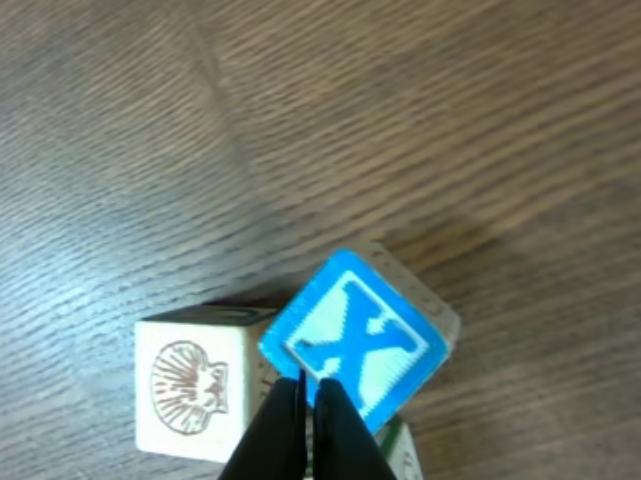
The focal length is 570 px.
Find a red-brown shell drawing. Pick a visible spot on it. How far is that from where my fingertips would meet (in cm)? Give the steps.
Where the fingertips would meet: pixel (307, 405), depth ≈ 9.5 cm
Red-brown shell drawing: pixel (187, 379), depth ≈ 12.6 cm
Forward = object depth − fingertip depth = 12.6 − 9.5 = 3.1 cm
Right of the fingertips ≈ -2.7 cm
Down from the fingertips ≈ 0.6 cm
Distance = √(forward² + right² + down²) = √(3.1² + (-2.7)² + 0.6²) = 4.2 cm
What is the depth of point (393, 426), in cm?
13.5
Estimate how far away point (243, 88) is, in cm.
15.8
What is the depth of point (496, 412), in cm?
13.3
